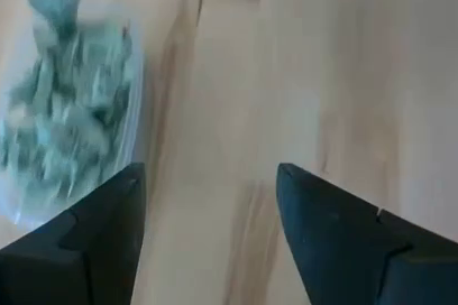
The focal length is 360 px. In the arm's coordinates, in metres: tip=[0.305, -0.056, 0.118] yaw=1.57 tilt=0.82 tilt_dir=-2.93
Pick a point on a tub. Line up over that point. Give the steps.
Tub: pixel (70, 112)
Spot straight below the gripper: (242, 231)
Gap right in the image ≈ -0.091 m
Gap up in the image ≈ 0.063 m
Image right, in the arm's axes = (cos(yaw), sin(yaw)) = (cos(1.57), sin(1.57)) = (0.001, 1.000)
Image up, in the arm's axes = (-sin(yaw), cos(yaw)) = (-1.000, 0.001)
Move = gap right × image right + gap up × image up = -0.091 × (0.001, 1.000) + 0.063 × (-1.000, 0.001) = (-0.063, -0.091) m
Goal = tip + move = (0.305, -0.056) + (-0.063, -0.091) = (0.242, -0.147) m
Length of the move = √((-0.063)² + (-0.091)²) = 0.111 m
Lined up to begin with (within 0.02 m)? 0.111 ≥ 0.02, so no
